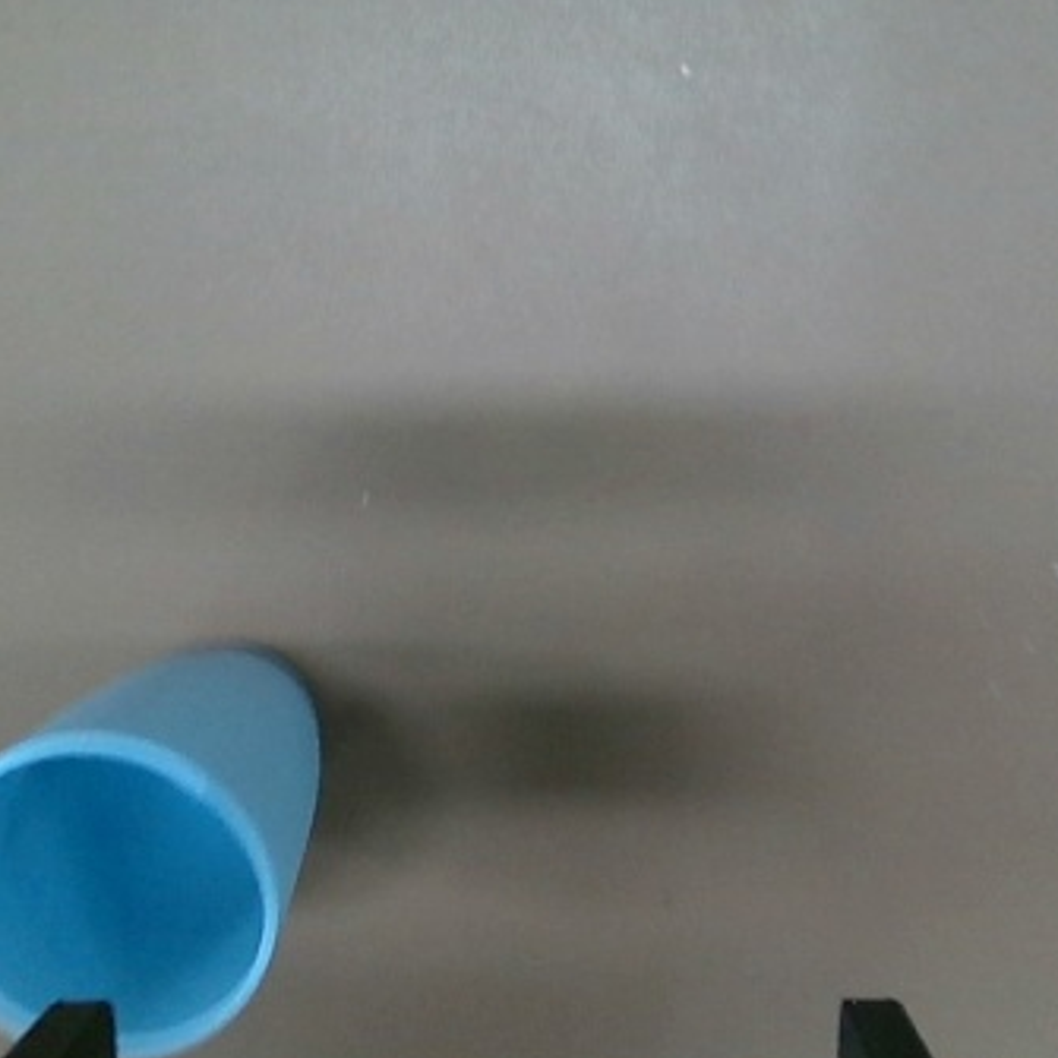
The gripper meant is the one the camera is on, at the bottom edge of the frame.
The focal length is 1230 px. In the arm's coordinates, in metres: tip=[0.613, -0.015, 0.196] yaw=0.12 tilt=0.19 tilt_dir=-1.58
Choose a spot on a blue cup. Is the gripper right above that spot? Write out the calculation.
Blue cup: pixel (108, 882)
Spot straight below the gripper: (539, 588)
Gap right in the picture ≈ -0.118 m
Gap up in the picture ≈ -0.067 m
Picture right, in the arm's axes = (cos(yaw), sin(yaw)) = (cos(0.12), sin(0.12)) = (0.993, 0.120)
Picture up, in the arm's axes = (-sin(yaw), cos(yaw)) = (-0.120, 0.993)
Move = gap right × picture right + gap up × picture up = -0.118 × (0.993, 0.120) + (-0.067) × (-0.120, 0.993) = (-0.109, -0.081) m
Target = tip + move = (0.613, -0.015) + (-0.109, -0.081) = (0.504, -0.096) m
Length of the move = √((-0.109)² + (-0.081)²) = 0.136 m
Lined up (within 0.02 m)? 0.136 ≥ 0.02, so no
